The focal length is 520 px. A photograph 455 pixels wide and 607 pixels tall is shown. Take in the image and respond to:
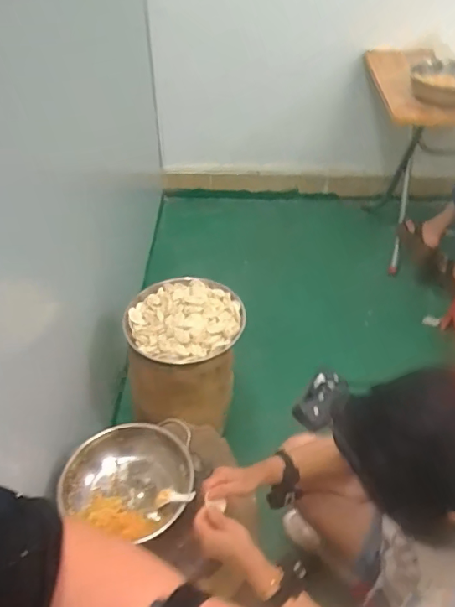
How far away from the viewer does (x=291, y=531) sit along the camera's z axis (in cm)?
132.9

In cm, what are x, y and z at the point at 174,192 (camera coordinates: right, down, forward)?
(-24.6, -51.6, 240.8)

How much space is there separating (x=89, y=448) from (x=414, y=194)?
6.223 ft

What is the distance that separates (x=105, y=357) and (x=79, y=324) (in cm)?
11.1

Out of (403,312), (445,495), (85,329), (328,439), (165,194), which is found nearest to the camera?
(445,495)

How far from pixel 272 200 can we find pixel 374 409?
6.058 ft

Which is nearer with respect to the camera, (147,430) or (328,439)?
(328,439)

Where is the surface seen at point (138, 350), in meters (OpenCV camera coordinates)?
(-0.222, 0.118, 1.284)

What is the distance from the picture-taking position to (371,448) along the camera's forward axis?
2.094 feet

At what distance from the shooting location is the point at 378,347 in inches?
84.13

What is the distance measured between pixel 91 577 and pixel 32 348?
1116 mm

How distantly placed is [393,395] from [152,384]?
79.8 centimetres

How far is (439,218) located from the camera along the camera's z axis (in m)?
2.032

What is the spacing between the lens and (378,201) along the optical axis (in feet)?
8.121

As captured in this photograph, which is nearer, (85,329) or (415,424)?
(415,424)

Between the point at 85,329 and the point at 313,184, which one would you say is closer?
the point at 85,329

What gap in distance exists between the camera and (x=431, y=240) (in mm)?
2080

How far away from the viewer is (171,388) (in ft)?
4.422

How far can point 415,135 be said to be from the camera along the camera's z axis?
2.005 m

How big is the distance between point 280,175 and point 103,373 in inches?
60.22

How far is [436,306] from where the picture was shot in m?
2.060

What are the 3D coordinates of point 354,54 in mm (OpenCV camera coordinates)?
(579, -1134, 2383)

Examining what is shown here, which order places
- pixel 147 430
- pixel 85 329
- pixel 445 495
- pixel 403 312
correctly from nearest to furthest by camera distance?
pixel 445 495 → pixel 147 430 → pixel 85 329 → pixel 403 312
